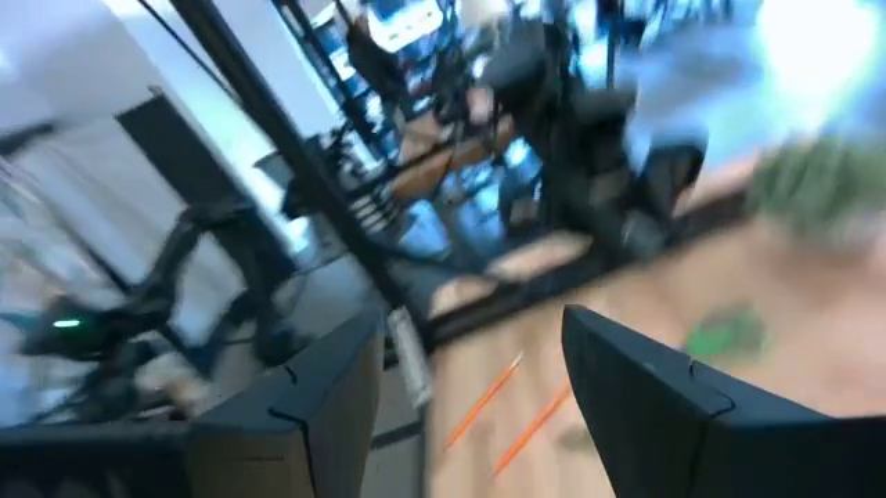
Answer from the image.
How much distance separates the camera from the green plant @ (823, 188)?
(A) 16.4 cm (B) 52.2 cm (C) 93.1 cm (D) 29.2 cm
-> B
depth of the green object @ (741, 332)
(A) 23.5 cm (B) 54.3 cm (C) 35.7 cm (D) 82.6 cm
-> B
